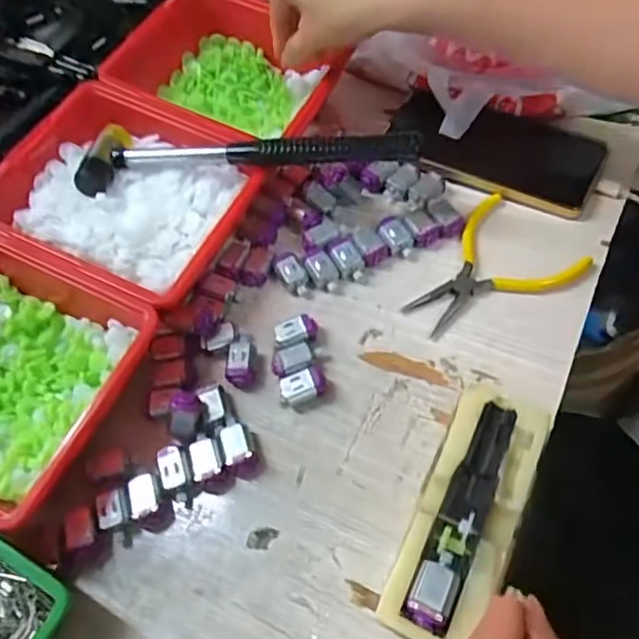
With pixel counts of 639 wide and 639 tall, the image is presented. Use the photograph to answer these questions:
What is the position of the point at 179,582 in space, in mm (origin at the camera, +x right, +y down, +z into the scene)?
(-78, 147, 313)

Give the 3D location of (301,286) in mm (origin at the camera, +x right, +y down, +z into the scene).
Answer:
(-13, -23, 401)

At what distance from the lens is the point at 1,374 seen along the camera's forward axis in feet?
1.19

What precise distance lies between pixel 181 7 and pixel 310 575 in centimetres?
47.6

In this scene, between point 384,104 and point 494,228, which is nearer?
point 494,228

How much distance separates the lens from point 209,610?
0.30 m

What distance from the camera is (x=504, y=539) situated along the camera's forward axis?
0.28 m

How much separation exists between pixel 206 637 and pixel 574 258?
0.33 meters

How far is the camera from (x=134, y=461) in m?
0.34

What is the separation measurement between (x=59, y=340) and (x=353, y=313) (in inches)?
7.96

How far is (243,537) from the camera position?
0.32m

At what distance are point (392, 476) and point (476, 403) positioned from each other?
0.06 metres

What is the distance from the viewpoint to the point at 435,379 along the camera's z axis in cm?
35.6

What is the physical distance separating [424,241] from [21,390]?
292 millimetres

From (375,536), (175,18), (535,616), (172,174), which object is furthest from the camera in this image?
(175,18)

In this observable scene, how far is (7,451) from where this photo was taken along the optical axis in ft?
1.07

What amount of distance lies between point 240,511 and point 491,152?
362 mm

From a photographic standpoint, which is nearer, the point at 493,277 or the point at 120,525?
the point at 120,525

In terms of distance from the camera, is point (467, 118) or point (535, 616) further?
point (467, 118)

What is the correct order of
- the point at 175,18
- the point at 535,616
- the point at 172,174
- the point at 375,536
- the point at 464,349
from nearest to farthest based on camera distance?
the point at 535,616
the point at 375,536
the point at 464,349
the point at 172,174
the point at 175,18

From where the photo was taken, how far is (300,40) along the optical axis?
39.4 centimetres

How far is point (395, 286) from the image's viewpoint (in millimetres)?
397

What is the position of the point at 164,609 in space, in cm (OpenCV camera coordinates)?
(-8.5, 15.9, 30.7)
